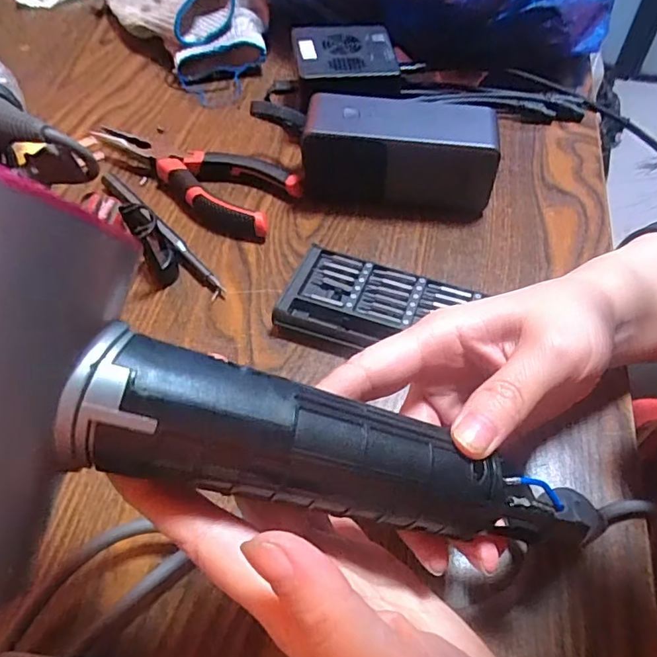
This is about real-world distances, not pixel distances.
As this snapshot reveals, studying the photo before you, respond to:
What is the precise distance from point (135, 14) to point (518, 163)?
0.352 meters

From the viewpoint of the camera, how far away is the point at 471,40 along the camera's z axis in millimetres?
435

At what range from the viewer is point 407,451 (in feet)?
0.503

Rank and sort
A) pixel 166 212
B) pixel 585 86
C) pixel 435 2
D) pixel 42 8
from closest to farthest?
1. pixel 166 212
2. pixel 435 2
3. pixel 585 86
4. pixel 42 8

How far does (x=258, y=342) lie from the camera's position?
31.6 cm

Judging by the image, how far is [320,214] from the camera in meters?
0.382

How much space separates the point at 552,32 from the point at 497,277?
240 millimetres

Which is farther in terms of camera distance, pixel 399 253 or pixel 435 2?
pixel 435 2

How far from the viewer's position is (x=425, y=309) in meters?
0.313

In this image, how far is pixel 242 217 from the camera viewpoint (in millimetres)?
361

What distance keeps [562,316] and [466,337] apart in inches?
1.42

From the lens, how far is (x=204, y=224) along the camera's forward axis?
1.230 feet

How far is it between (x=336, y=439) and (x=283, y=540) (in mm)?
34

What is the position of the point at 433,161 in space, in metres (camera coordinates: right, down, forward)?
(0.071, -0.109, 0.353)

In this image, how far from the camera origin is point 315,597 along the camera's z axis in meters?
0.116

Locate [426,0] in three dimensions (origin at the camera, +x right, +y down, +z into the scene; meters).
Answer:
(0.078, -0.252, 0.426)

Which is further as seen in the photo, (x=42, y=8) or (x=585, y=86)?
(x=42, y=8)

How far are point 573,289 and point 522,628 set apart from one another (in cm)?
15.0

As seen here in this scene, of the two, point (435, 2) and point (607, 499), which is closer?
point (607, 499)

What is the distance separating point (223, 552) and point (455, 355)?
104mm

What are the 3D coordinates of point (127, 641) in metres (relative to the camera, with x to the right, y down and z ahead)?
(-0.084, 0.132, 0.219)

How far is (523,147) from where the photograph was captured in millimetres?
428

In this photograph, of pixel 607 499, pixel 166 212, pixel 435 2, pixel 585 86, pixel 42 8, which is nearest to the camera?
pixel 607 499
